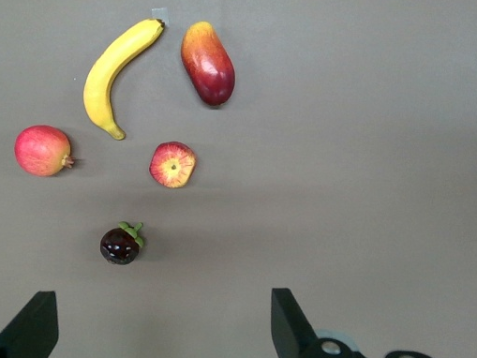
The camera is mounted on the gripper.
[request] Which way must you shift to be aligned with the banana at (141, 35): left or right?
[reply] Left.
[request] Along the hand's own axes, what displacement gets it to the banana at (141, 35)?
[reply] Left: 5.9 centimeters; up: 21.1 centimeters; forward: 38.0 centimeters.
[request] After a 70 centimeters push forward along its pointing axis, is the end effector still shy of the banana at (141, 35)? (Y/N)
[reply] N.
